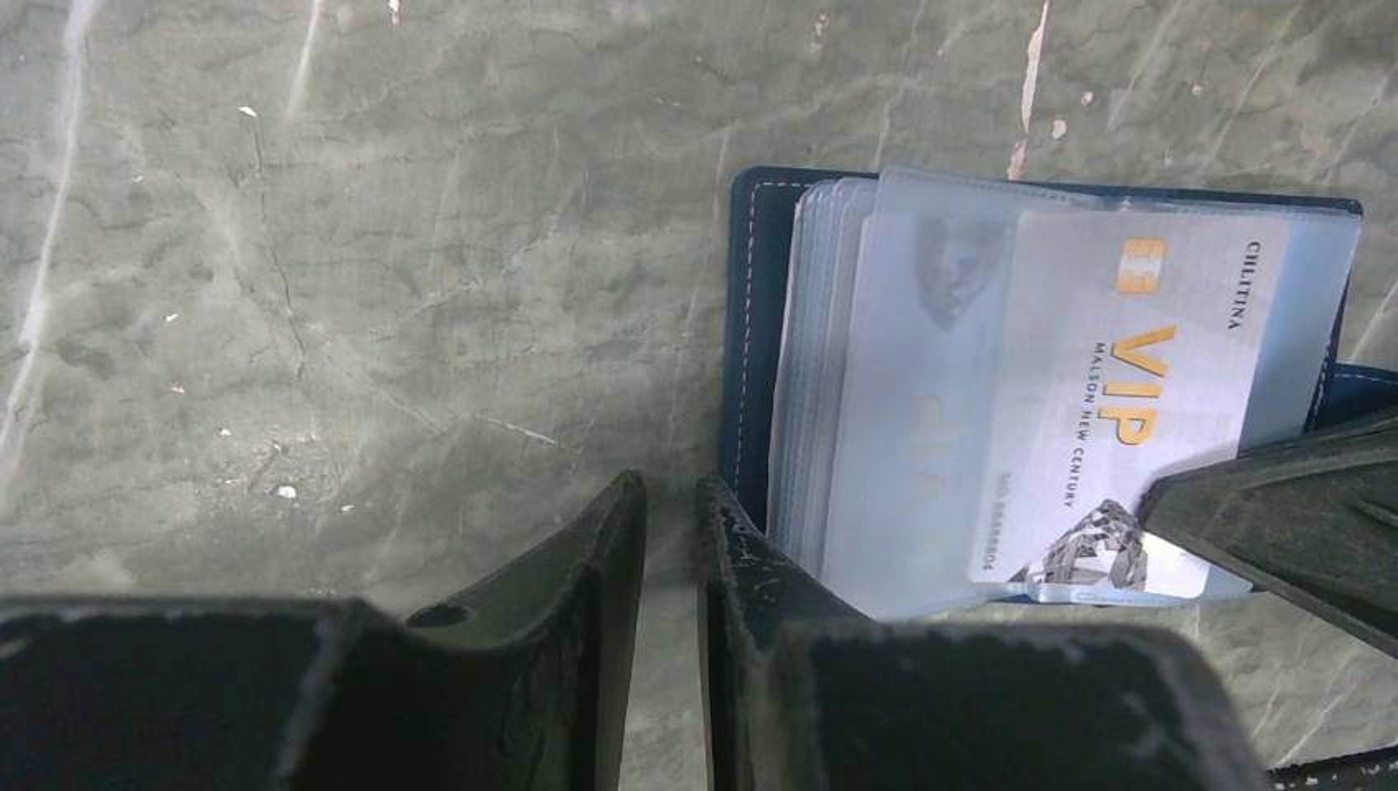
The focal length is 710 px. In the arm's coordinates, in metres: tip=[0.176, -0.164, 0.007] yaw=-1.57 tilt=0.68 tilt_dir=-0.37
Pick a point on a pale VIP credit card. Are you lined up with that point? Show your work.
Pale VIP credit card: at (1143, 287)
Where the gripper would land if lowered vertically: (663, 476)
Error right in the picture ≈ 0.098 m
Error up in the picture ≈ 0.040 m
Picture right, in the arm's axes = (cos(yaw), sin(yaw)) = (cos(-1.57), sin(-1.57)) = (0.001, -1.000)
Picture up, in the arm's axes = (-sin(yaw), cos(yaw)) = (1.000, 0.001)
Move = error right × picture right + error up × picture up = 0.098 × (0.001, -1.000) + 0.040 × (1.000, 0.001) = (0.040, -0.098) m
Goal = tip + move = (0.176, -0.164) + (0.040, -0.098) = (0.216, -0.262) m
Length of the move = √(0.040² + (-0.098)²) = 0.106 m
Lined up (within 0.02 m)? 0.106 ≥ 0.02, so no
